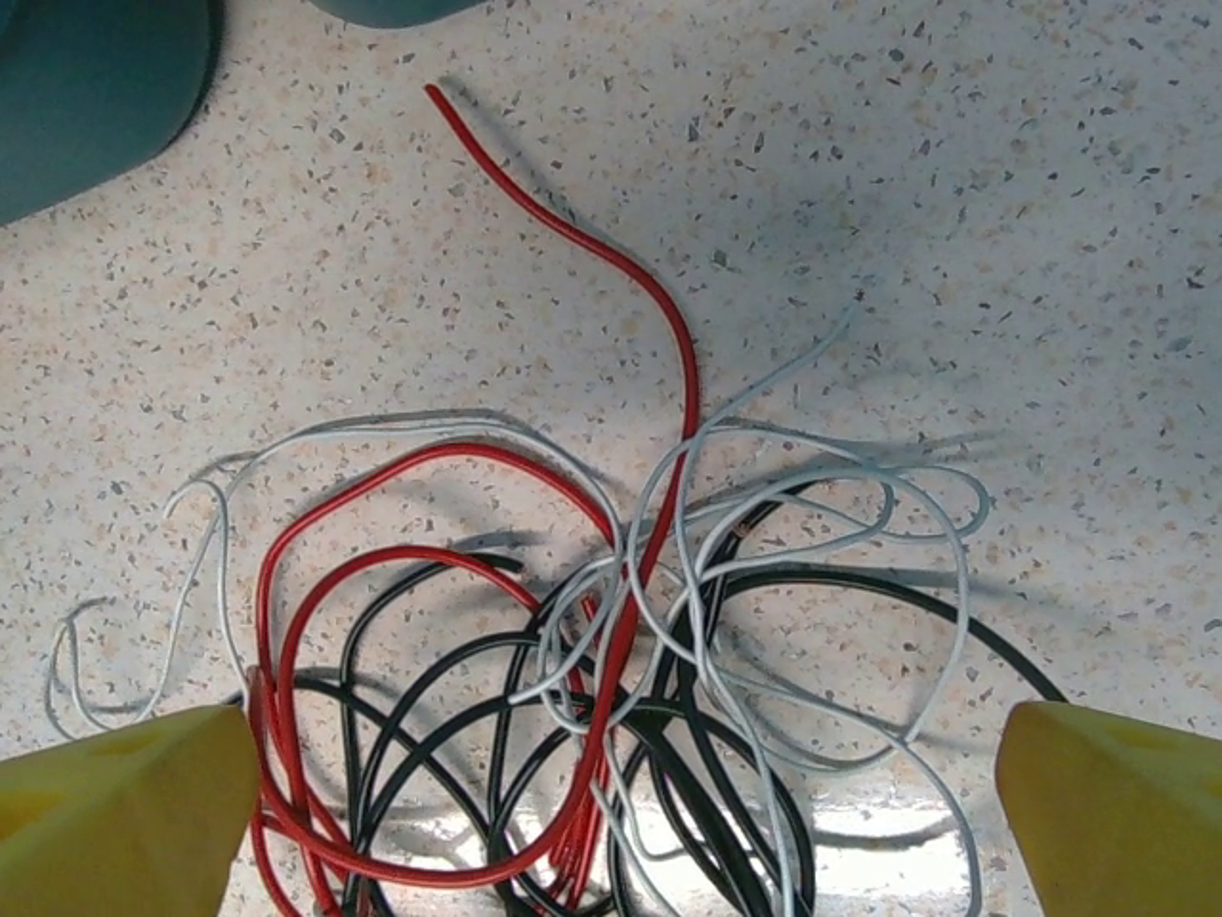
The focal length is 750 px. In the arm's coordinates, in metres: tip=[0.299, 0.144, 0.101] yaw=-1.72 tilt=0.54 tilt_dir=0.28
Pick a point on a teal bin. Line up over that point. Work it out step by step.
Teal bin: at (104, 77)
Going straight down, the gripper lands at: (704, 632)
Error right in the image ~ -0.139 m
Error up in the image ~ 0.132 m
Image right, in the arm's axes = (cos(yaw), sin(yaw)) = (cos(-1.72), sin(-1.72)) = (-0.149, -0.989)
Image up, in the arm's axes = (-sin(yaw), cos(yaw)) = (0.989, -0.149)
Move = error right * image right + error up * image up = -0.139 * (-0.149, -0.989) + 0.132 * (0.989, -0.149) = (0.151, 0.118) m
Target = tip + move = (0.299, 0.144) + (0.151, 0.118) = (0.450, 0.262) m
Length of the move = sqrt(0.151**2 + 0.118**2) = 0.192 m
Lined up before moving (within 0.02 m)? 0.192 >= 0.02, so no
